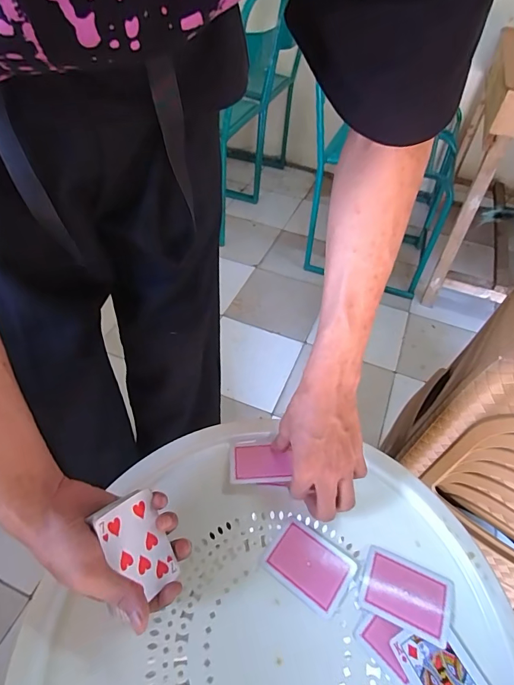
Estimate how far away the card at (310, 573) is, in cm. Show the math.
Endpoints: (276, 541), (344, 592)
Physical span ≈ 8.9 cm
Span in pixels = √((344 − 276)² + (592 − 541)²) = 85 px
Focal length ≈ 400 px
Distance from the camera = focal length × physical span / span in pixels = 400 × 8.9 / 85 = 41.9 cm
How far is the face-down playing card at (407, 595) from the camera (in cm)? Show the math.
Endpoints: (365, 575), (449, 615)
Physical span ≈ 9.4 cm
Span in pixels = √((449 − 365)² + (615 − 575)²) = 93 px
Distance from the camera = focal length × physical span / span in pixels = 400 × 9.4 / 93 = 40.4 cm
